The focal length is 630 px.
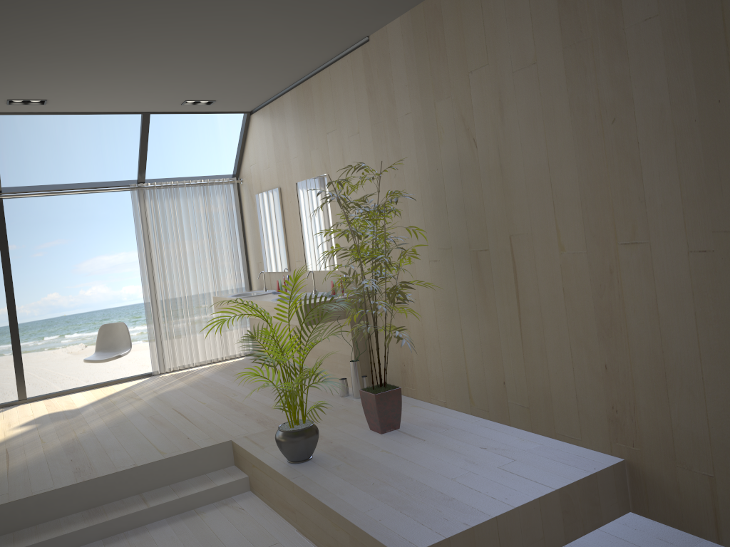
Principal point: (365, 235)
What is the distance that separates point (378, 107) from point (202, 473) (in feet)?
9.36

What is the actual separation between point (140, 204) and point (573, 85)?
507 centimetres

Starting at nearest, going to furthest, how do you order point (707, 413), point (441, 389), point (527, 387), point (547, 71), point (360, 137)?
point (707, 413) < point (547, 71) < point (527, 387) < point (441, 389) < point (360, 137)

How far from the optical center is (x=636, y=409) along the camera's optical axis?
3074mm

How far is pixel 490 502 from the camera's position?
113 inches

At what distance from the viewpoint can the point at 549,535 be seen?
288 centimetres

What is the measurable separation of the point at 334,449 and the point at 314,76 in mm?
3229

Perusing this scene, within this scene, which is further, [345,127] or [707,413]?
[345,127]

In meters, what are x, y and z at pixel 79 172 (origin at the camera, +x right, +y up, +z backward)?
(-7.25, 1.62, -16.03)

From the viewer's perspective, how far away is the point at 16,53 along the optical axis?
4.22 metres

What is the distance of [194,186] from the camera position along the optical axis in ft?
23.5

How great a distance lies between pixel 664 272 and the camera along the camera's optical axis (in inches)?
113

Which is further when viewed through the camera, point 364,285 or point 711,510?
point 364,285

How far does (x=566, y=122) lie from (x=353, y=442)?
227 centimetres

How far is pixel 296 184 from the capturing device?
20.2 ft

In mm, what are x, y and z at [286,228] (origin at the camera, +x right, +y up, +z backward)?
(-806, 68, -6458)

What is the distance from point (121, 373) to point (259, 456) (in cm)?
1374

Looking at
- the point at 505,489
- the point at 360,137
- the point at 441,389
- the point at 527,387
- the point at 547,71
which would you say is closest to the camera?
the point at 505,489

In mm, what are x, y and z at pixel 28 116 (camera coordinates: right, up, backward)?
(-8303, 2948, -15588)

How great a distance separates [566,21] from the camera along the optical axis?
3.19 m

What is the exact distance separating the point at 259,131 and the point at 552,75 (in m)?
4.10

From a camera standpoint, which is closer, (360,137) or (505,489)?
(505,489)

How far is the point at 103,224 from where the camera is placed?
1619 cm
